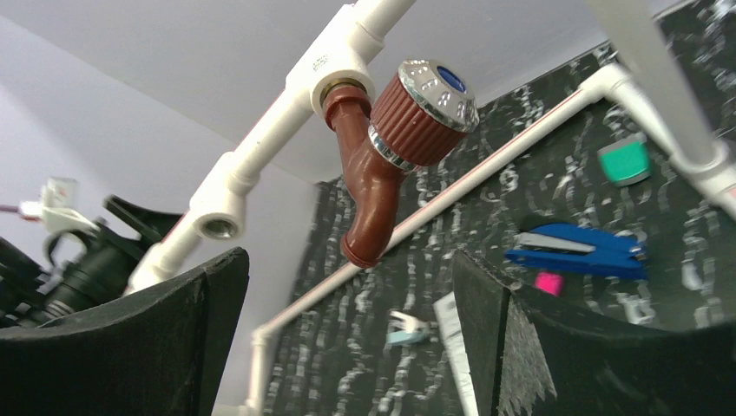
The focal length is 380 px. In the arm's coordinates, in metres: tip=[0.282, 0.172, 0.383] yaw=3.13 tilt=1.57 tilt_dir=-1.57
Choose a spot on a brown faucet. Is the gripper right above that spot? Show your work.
Brown faucet: pixel (397, 138)
Going straight down, the gripper lands at: (672, 396)
Offset right in the picture ≈ 0.037 m (as if seen from straight overhead; perspective puts the point's pixel left of the landing spot)
Offset up in the picture ≈ 0.032 m
Picture right, in the arm's axes = (cos(yaw), sin(yaw)) = (cos(3.13), sin(3.13)) = (-1.000, 0.012)
Picture up, in the arm's axes = (-sin(yaw), cos(yaw)) = (-0.012, -1.000)
Move = offset right · picture right + offset up · picture up = 0.037 · (-1.000, 0.012) + 0.032 · (-0.012, -1.000) = (-0.037, -0.032) m
Target = tip + move = (0.282, 0.172) + (-0.037, -0.032) = (0.245, 0.140) m
Length of the move = √((-0.037)² + (-0.032)²) = 0.049 m
Lined up (within 0.02 m)? 0.049 ≥ 0.02, so no
